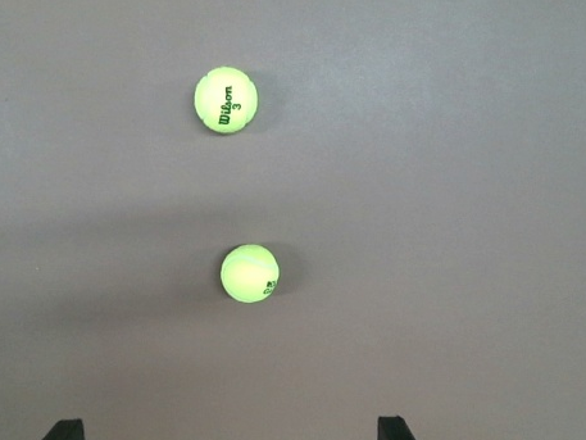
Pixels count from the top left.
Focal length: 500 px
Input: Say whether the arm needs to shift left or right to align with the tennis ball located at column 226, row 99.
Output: For the tennis ball located at column 226, row 99, it's left.
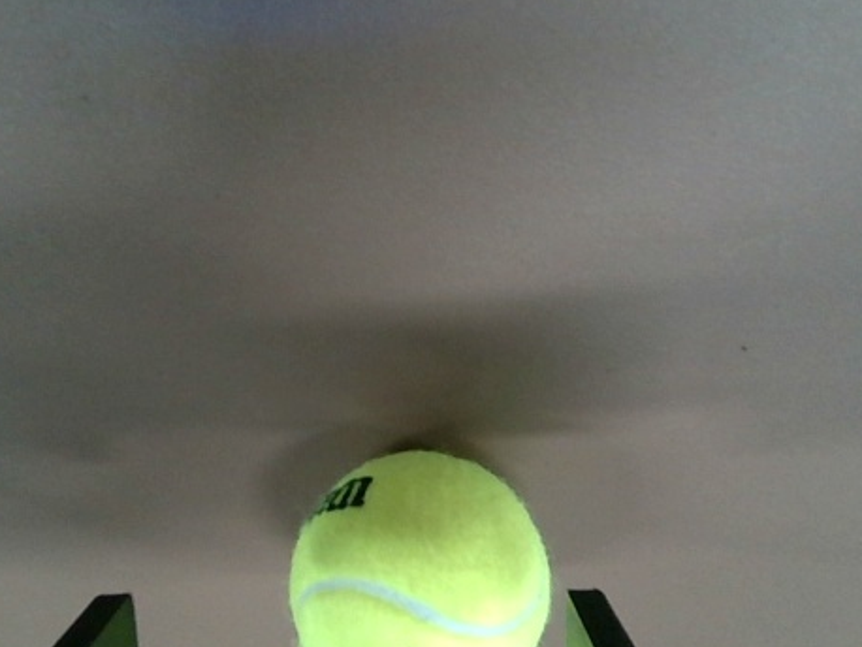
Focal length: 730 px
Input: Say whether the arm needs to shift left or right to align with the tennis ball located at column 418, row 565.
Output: For the tennis ball located at column 418, row 565, it's right.
